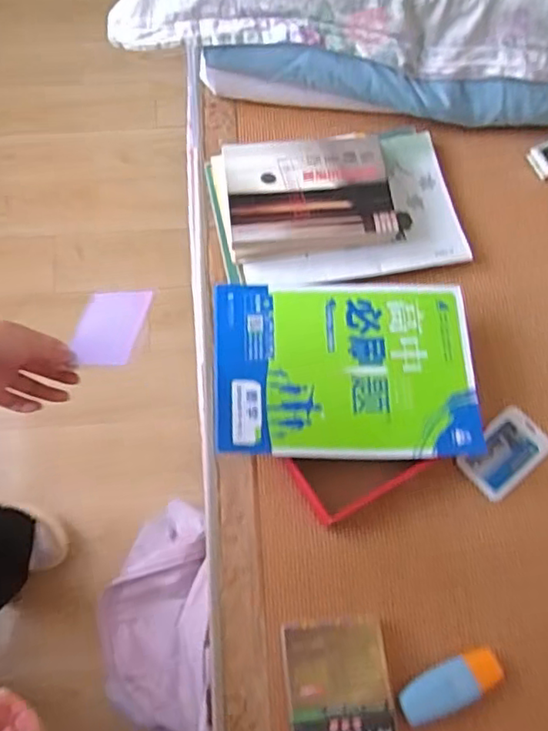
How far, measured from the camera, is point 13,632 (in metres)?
1.055

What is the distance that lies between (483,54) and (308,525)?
0.641 metres

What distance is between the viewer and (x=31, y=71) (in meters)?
1.558

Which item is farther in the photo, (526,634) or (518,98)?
(518,98)

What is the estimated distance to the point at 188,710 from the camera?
755 mm

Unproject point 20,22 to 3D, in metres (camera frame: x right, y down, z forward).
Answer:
(-0.690, -0.931, 1.639)

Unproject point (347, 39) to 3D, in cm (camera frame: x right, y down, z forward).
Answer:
(9.4, -42.2, 81.1)

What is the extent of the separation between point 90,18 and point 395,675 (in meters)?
1.689

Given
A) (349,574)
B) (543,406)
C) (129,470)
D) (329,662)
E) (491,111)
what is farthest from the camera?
(129,470)

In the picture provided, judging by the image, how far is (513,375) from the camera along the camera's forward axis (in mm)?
807

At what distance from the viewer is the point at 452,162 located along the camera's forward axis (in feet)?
2.935

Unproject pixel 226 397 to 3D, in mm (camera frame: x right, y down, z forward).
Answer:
(-54, 36, 691)

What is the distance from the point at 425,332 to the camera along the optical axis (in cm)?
74.1

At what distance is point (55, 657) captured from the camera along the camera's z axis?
1056 mm

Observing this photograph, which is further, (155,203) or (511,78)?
(155,203)

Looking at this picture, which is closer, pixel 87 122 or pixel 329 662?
pixel 329 662

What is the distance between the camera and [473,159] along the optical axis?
0.899m

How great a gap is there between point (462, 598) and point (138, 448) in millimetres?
674

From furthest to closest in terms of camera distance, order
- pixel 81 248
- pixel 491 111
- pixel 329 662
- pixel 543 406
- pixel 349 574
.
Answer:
pixel 81 248, pixel 491 111, pixel 543 406, pixel 349 574, pixel 329 662

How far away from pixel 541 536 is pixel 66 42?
1.584 meters

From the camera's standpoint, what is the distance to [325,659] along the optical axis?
0.624 metres

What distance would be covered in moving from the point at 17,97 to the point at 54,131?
17.4 centimetres

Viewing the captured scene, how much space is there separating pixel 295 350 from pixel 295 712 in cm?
37.8
